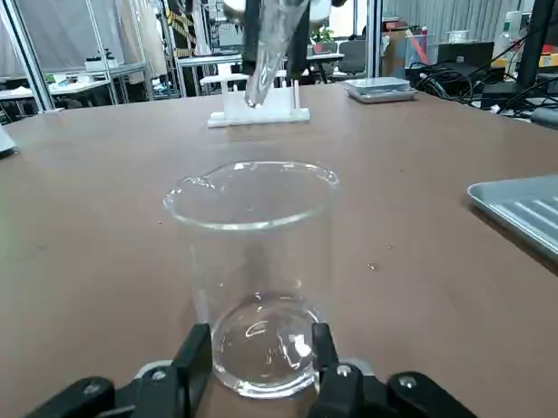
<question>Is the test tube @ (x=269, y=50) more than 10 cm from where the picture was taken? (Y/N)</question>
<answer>Y</answer>
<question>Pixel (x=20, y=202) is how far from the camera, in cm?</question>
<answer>Approximately 43.9 cm.</answer>
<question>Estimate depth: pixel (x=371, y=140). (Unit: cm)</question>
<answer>Somewhere near 57.5 cm.</answer>
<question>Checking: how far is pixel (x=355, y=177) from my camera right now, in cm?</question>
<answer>Close to 42.8 cm.</answer>
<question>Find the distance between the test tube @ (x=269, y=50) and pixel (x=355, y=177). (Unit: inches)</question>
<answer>7.3 in</answer>
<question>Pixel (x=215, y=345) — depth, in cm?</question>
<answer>That's 18.4 cm.</answer>
